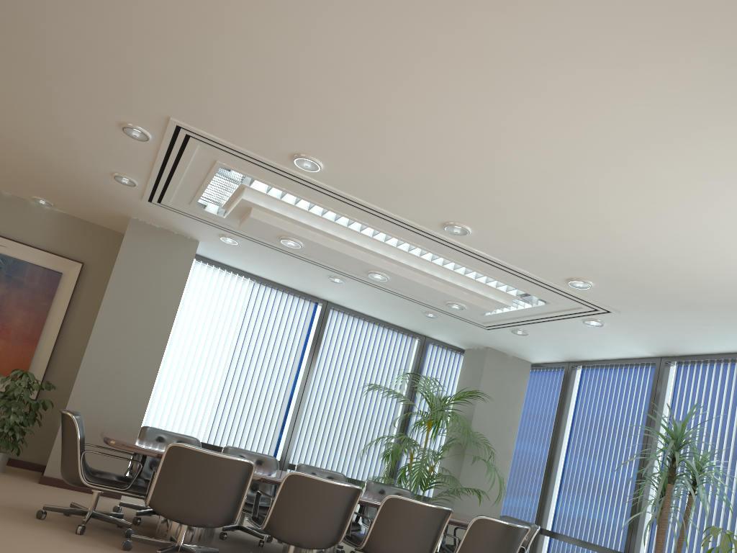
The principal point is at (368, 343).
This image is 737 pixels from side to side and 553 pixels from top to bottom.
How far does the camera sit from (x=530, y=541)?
6.51 m

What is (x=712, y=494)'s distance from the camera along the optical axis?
6457 millimetres

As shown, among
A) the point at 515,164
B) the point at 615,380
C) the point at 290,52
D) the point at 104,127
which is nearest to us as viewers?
the point at 290,52

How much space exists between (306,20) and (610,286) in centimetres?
362

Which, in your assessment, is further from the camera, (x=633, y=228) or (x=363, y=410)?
(x=363, y=410)

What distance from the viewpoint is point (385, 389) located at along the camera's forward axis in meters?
9.18

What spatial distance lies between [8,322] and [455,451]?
234 inches

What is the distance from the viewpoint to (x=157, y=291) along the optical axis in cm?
723

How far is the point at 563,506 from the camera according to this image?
823 cm

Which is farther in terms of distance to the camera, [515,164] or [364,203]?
[364,203]

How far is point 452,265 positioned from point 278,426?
3.58 meters

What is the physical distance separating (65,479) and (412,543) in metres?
2.77

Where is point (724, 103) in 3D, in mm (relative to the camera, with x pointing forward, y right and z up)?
(2955, 1657, 1120)

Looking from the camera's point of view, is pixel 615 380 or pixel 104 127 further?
pixel 615 380

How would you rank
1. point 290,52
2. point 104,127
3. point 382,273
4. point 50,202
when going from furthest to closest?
point 50,202, point 382,273, point 104,127, point 290,52

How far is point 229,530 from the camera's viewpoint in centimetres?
620

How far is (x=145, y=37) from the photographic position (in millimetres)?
3611

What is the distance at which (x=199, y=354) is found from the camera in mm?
8168

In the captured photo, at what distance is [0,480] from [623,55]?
6.38 meters

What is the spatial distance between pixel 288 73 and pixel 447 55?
0.98 meters

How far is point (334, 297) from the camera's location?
8.47 m

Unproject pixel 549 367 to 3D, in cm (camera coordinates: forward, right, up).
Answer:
(911, 260, -34)

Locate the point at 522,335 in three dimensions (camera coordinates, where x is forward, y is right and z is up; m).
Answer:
(7.86, 1.91, 0.11)
